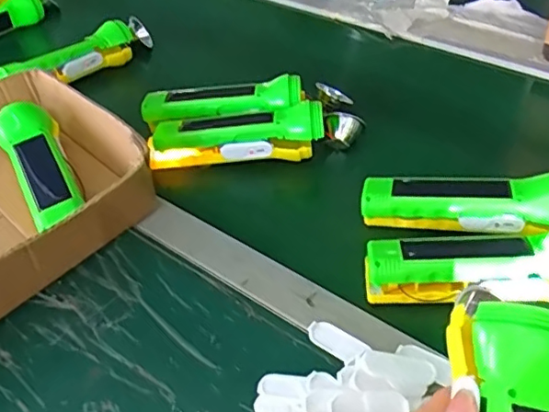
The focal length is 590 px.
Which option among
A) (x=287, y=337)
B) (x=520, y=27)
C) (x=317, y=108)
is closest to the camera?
(x=287, y=337)

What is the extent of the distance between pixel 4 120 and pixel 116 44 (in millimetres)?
238

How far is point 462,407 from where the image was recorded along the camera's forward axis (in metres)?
0.276

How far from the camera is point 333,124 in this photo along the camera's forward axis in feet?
1.926

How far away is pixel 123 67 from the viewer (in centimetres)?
76.1

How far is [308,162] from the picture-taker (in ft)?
1.952

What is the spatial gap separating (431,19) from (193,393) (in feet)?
1.970

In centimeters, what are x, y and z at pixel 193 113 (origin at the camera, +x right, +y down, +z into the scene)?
(-8.2, -9.4, 59.6)

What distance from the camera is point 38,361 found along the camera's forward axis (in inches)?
16.76

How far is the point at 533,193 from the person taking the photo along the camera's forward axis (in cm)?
45.9

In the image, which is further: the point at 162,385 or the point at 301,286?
the point at 301,286

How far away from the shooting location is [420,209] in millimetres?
480

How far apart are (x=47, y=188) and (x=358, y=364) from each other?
29.2cm

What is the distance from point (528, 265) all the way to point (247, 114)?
30.8 cm

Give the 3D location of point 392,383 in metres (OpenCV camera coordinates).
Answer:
(0.076, 0.114, 0.378)

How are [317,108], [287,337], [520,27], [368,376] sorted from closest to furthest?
[368,376] → [287,337] → [317,108] → [520,27]

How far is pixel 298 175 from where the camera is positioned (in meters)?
0.597

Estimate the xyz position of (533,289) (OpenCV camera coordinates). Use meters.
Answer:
(0.186, 0.060, 0.420)

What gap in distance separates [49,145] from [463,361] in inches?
15.67

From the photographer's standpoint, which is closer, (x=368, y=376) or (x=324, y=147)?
(x=368, y=376)

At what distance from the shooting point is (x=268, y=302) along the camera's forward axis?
449 millimetres

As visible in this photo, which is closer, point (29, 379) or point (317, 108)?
point (29, 379)

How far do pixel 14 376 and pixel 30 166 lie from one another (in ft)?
0.621
